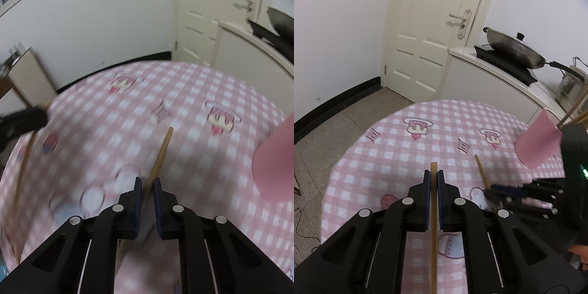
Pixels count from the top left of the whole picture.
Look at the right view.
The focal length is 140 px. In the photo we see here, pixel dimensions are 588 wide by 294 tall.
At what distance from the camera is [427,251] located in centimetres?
13.1

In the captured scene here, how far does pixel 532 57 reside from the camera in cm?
38.6

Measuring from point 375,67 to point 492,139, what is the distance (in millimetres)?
1565

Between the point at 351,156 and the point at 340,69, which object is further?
the point at 340,69

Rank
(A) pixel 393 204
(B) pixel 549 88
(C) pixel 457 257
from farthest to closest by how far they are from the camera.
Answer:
(B) pixel 549 88 > (C) pixel 457 257 > (A) pixel 393 204

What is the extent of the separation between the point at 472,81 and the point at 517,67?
0.644 ft

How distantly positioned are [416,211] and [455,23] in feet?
3.609

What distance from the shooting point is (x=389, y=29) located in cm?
94.5

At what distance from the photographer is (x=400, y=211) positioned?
0.070 meters

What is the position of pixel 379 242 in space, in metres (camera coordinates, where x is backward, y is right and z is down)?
(-0.047, -0.026, 0.043)

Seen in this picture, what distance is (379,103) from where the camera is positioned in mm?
1279

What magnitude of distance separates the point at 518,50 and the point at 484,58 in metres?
0.152

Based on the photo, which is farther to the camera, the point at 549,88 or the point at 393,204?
the point at 549,88

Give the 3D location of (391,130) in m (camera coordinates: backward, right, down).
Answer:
(-0.225, -0.083, -0.028)

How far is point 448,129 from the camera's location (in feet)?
0.853

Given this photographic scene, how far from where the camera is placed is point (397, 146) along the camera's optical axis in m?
0.209

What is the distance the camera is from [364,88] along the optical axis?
4.359ft
